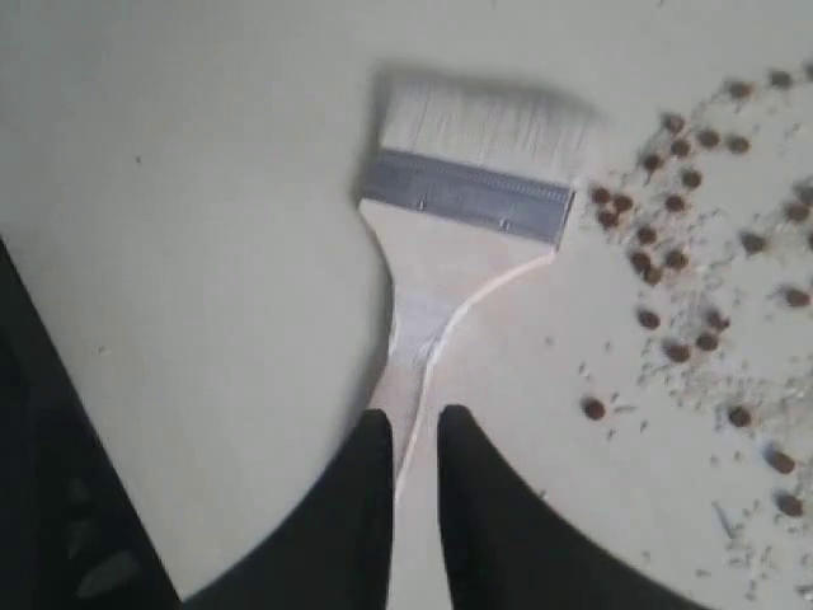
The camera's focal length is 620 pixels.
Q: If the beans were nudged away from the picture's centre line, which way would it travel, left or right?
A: Right
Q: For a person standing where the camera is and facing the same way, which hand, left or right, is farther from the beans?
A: Left
